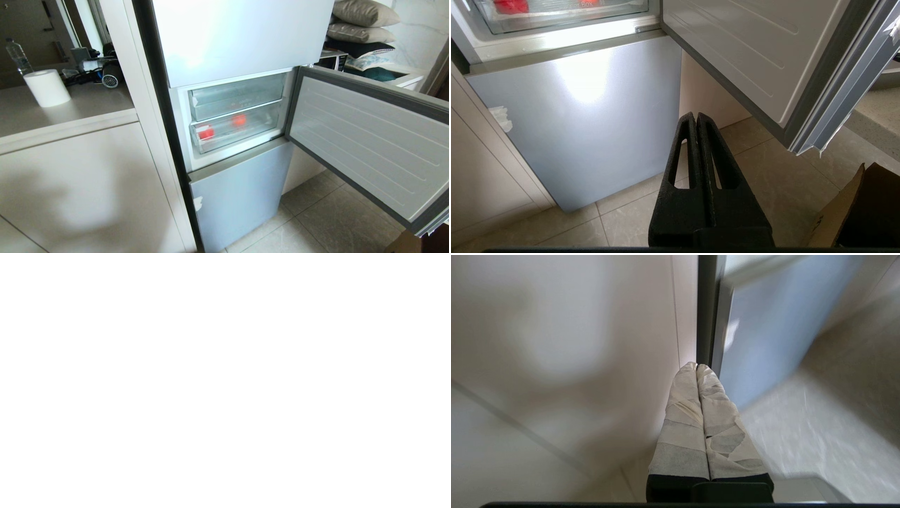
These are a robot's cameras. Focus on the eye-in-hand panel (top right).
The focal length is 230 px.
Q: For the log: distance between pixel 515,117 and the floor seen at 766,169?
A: About 46.5 inches.
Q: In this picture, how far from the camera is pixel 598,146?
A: About 35.1 inches.
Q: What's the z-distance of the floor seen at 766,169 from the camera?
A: About 50.5 inches.
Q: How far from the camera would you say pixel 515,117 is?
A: About 26.3 inches.
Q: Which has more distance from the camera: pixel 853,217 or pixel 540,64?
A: Pixel 853,217.
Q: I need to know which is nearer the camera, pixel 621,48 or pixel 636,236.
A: Pixel 621,48.
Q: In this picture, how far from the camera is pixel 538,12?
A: About 24.7 inches.
